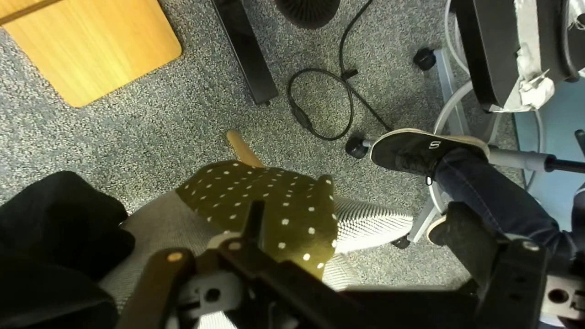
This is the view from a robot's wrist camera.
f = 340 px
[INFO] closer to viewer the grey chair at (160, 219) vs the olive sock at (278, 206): olive sock
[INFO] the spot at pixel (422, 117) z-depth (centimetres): 123.2
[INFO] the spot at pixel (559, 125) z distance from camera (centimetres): 121.1
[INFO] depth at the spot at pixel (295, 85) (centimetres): 103.2
